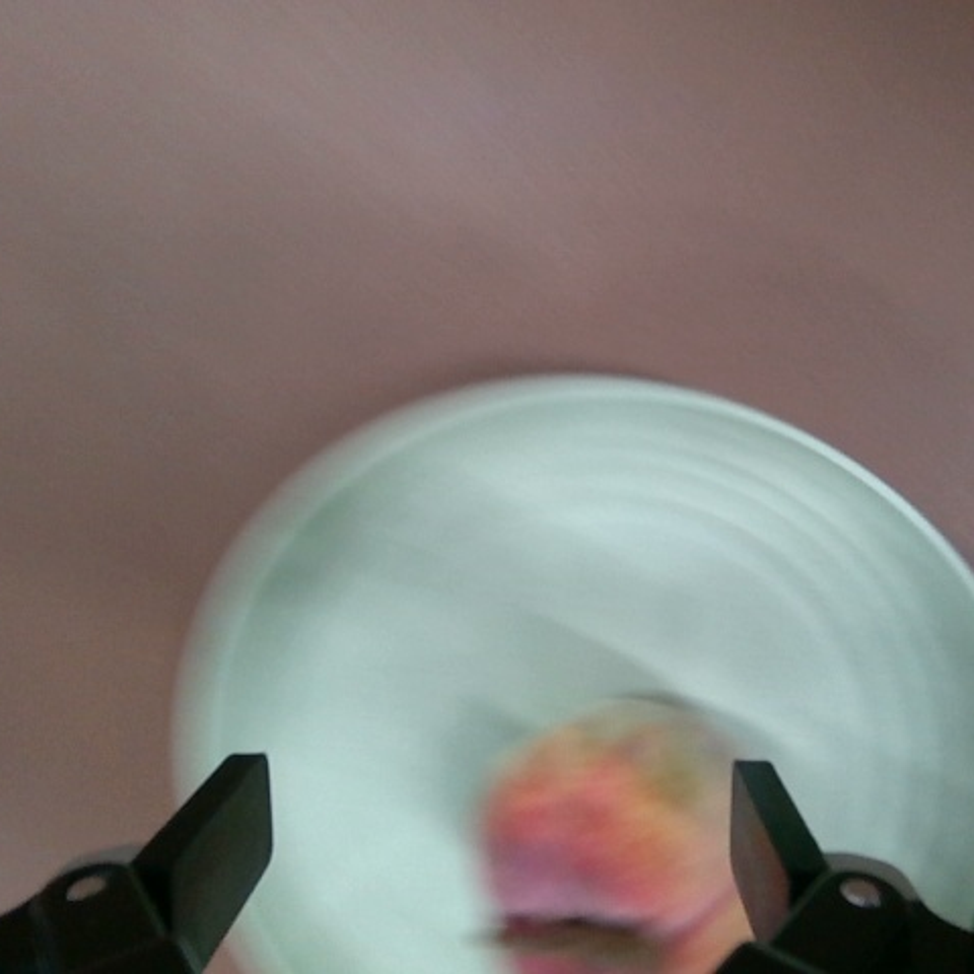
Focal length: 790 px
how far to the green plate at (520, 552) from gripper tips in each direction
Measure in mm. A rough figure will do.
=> Right 1 mm, up 36 mm and forward 59 mm
